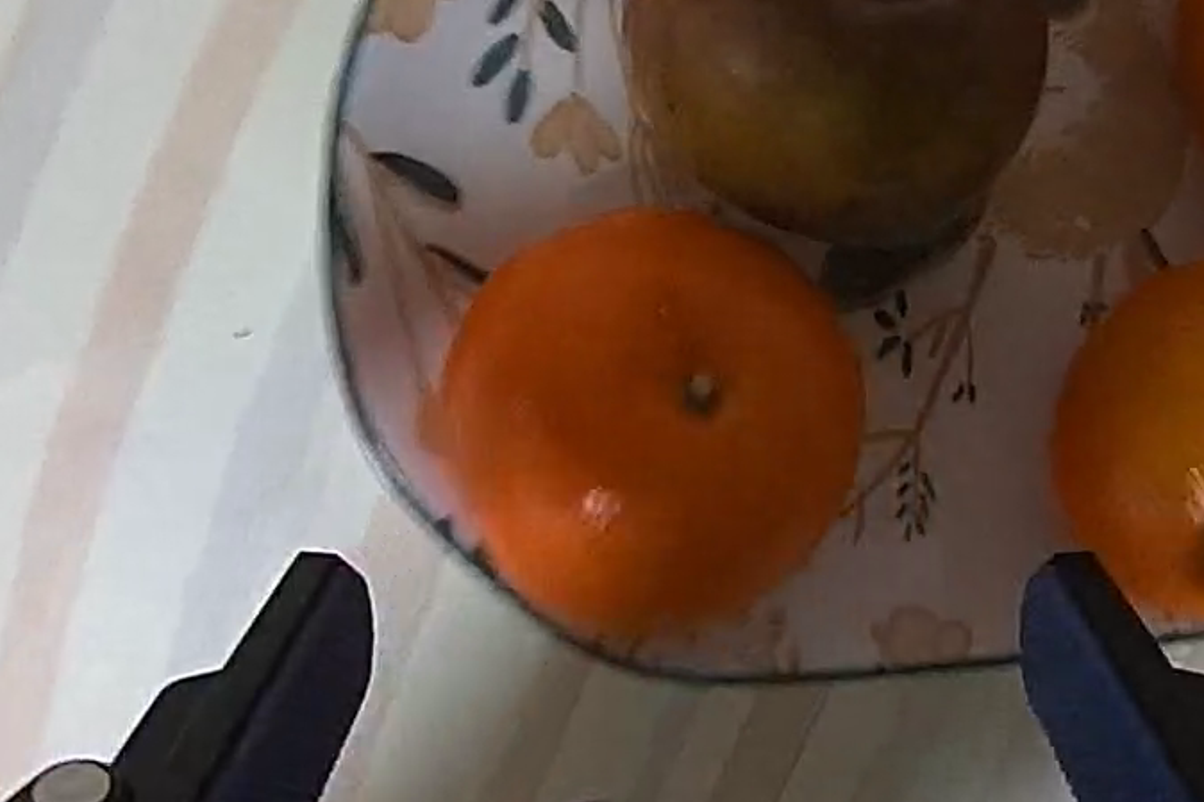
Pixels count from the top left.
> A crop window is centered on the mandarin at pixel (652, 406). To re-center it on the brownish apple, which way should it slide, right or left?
right
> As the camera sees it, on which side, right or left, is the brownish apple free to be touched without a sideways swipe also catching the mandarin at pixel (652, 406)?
right
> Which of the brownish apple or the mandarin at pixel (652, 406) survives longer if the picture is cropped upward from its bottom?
the brownish apple
